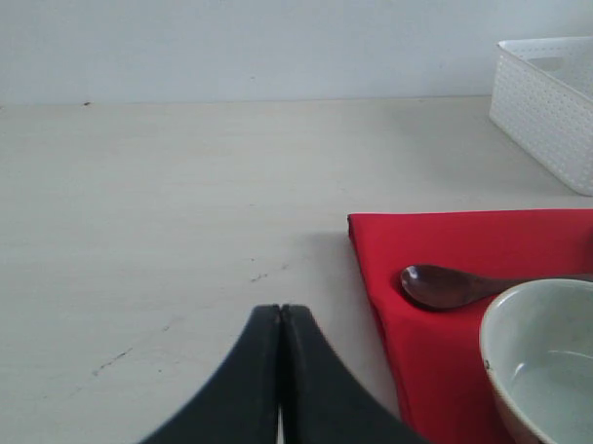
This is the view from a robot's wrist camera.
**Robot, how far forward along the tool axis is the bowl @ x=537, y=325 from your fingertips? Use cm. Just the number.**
14.8

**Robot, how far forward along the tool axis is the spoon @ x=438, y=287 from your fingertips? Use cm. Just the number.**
20.6

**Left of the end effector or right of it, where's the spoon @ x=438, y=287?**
right

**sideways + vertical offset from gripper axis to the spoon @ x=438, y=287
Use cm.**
11.3 to the right / 10.2 down

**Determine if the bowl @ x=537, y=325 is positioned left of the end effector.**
No.

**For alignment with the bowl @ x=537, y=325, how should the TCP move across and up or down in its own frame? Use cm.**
15.3 to the right / 9.4 down

